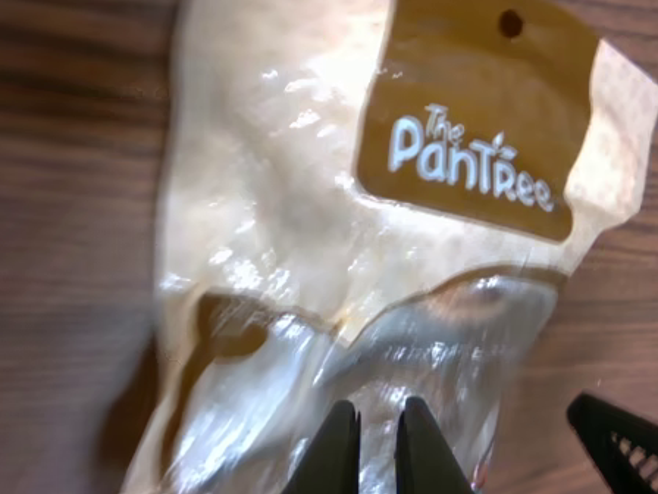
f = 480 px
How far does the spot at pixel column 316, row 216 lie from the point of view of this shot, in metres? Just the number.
0.130
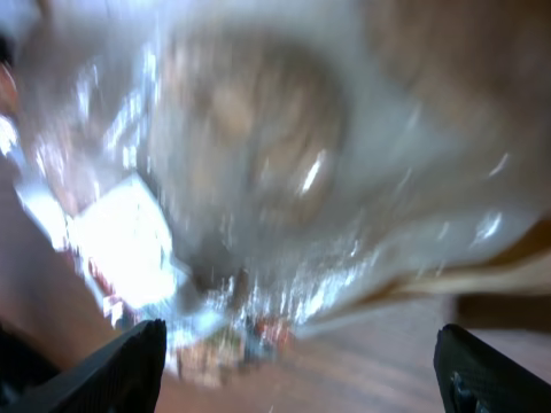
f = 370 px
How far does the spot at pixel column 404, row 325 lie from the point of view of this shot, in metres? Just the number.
0.108
